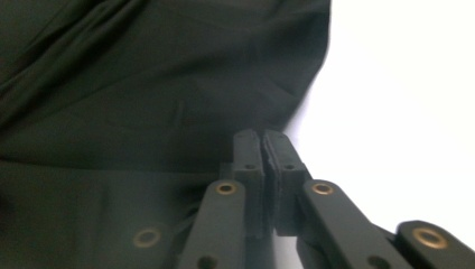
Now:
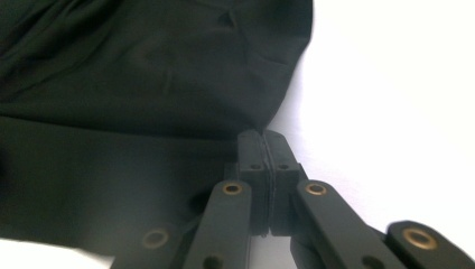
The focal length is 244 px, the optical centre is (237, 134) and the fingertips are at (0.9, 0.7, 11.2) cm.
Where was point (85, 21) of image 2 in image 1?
[93, 46]
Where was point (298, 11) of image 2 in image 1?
[315, 32]
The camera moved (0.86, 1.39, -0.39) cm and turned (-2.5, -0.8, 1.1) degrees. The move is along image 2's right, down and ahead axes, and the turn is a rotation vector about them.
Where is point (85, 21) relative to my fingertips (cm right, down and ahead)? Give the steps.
Same point in image 1: (93, 46)
Lens distortion: small
Without the rotation = (93, 46) rotated by (2.5, 0.8, -1.1) degrees = (93, 37)
Disparity in y = 37 - 21 = 16 px
Pixels from centre = 37 - 134 = -97 px
Depth = (focal length * move down - pixels from centre * move ahead) / disparity = (244 * 1.39 - (-97) * (-0.39)) / 16 = (339.16 - 37.83) / 16 = 301.33 / 16 = 18.8 cm
Right of the camera = (x - centre x) * depth / focal length = (85 - 237) * 18.8 / 244 = -11.7 cm
Down from the camera = (y - centre y) * depth / focal length = (21 - 134) * 18.8 / 244 = -8.7 cm
Offset = (right, down, depth) - fingertips = (-11.7, -8.7, 18.8) - (0.9, 0.7, 11.2) = (-12.6, -9.4, 7.6) cm
Would closing now pinch that exact spot? no
